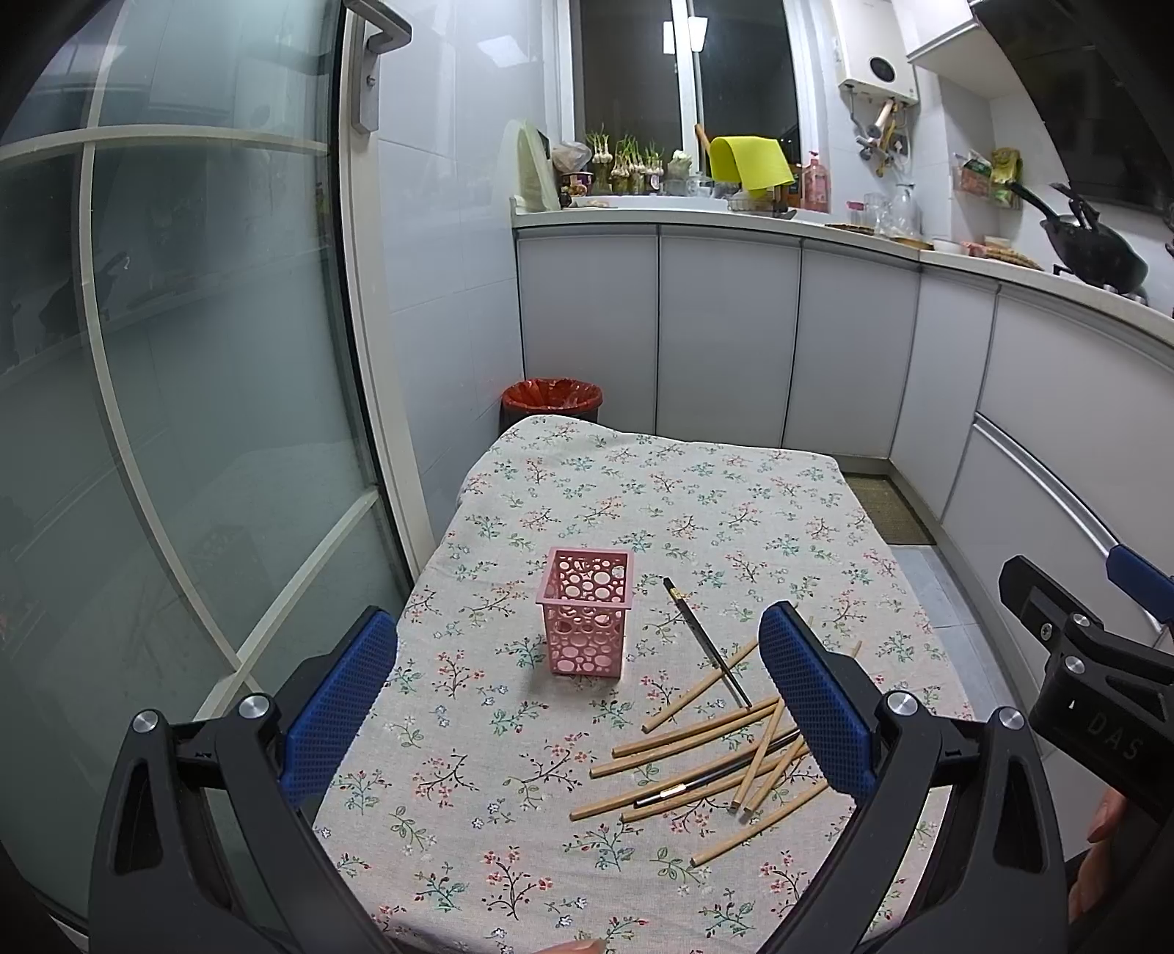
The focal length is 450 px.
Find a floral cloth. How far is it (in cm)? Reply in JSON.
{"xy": [442, 820], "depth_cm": 26.3}
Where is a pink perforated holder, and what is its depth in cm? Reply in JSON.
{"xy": [577, 581], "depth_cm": 42.5}
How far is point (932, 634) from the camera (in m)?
0.377
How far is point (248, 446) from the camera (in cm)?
27.4
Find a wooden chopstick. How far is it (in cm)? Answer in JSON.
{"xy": [679, 704], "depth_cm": 35.8}
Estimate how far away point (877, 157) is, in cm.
111.8
